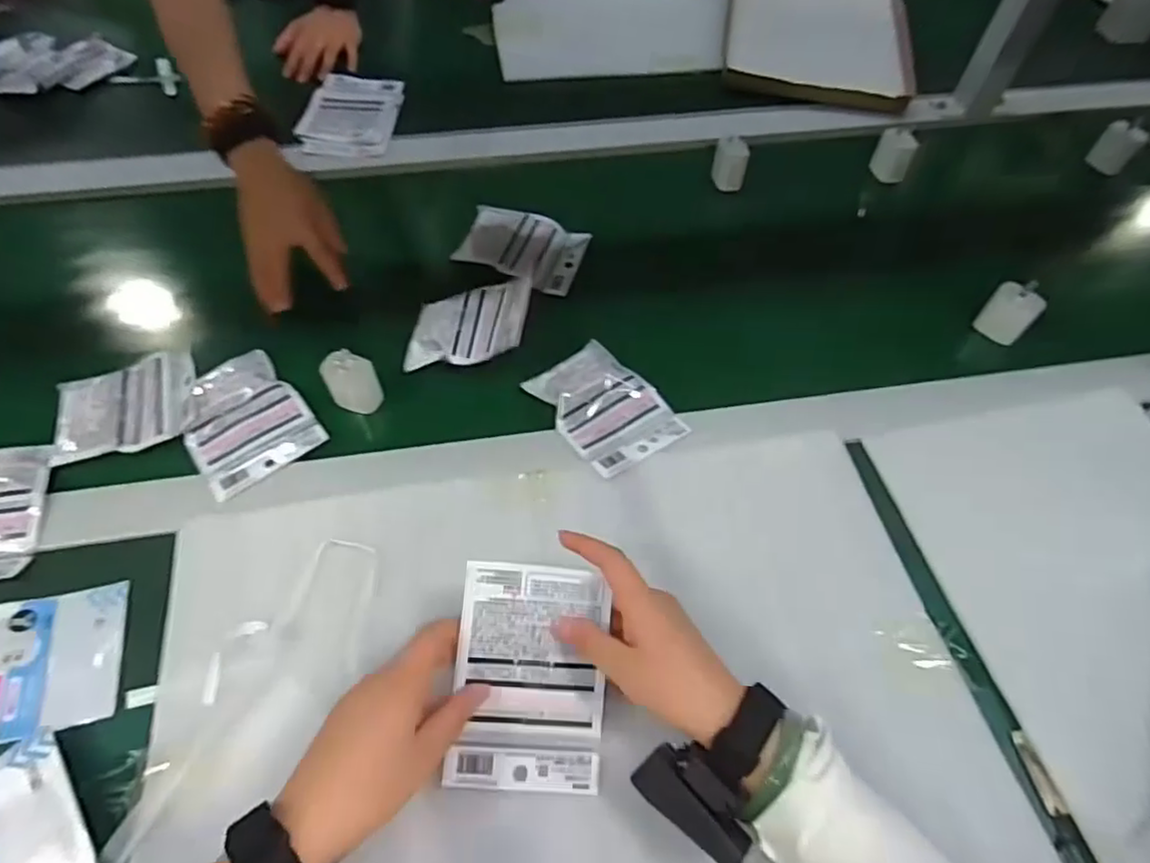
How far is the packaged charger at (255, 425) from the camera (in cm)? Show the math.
Edges: (191, 457), (299, 391)
Real size ≈ 11.0 cm
Size in the image = √((299 − 191)² + (457 − 391)²) = 127 px
Focal length ≈ 650 px
Depth = focal length × real size / size in the image = 650 × 11.0 / 127 = 56.3 cm
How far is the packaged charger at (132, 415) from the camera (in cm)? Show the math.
Edges: (54, 426), (195, 380)
Real size ≈ 13.0 cm
Size in the image = √((195 − 54)² + (426 − 380)²) = 148 px
Depth = focal length × real size / size in the image = 650 × 13.0 / 148 = 57.1 cm
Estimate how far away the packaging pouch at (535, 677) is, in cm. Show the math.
Edges: (524, 563), (524, 792)
Real size ≈ 14.9 cm
Size in the image = 792 − 563 = 229 px
Depth = focal length × real size / size in the image = 650 × 14.9 / 229 = 42.3 cm
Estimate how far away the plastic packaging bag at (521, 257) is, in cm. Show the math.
Edges: (469, 229), (578, 269)
Real size ≈ 12.6 cm
Size in the image = √((578 − 469)² + (269 − 229)²) = 116 px
Depth = focal length × real size / size in the image = 650 × 12.6 / 116 = 70.6 cm
